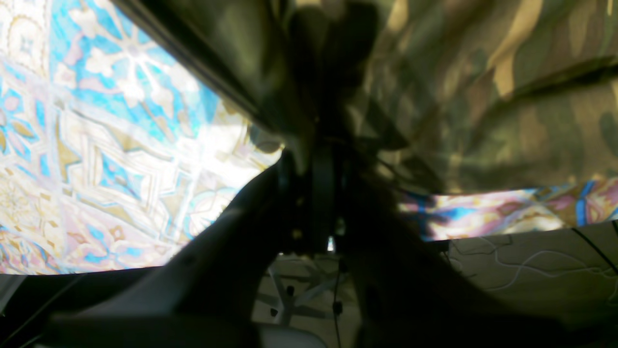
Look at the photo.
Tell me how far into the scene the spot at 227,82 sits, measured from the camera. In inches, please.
That's 4.4 inches.
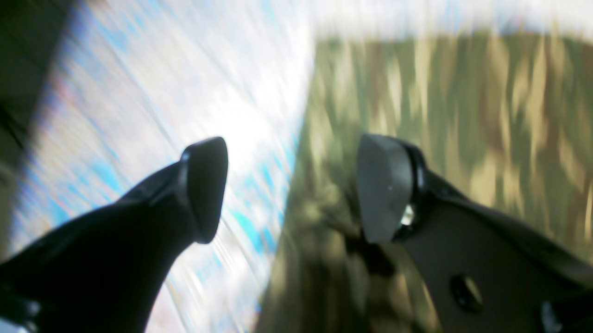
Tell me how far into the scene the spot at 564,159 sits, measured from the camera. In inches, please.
That's 7.3 inches.
